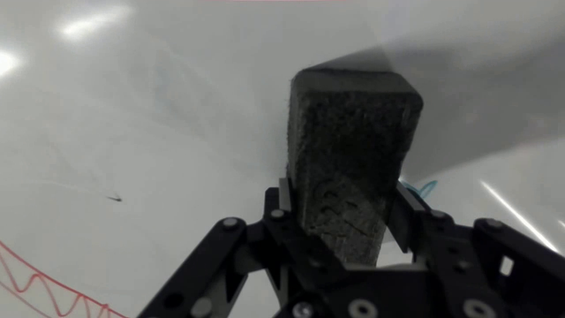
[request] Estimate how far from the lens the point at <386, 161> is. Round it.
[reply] About 16 cm.
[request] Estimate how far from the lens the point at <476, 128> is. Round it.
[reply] About 19 cm.
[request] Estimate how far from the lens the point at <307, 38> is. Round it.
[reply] About 17 cm.
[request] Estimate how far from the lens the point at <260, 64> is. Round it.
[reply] About 18 cm.
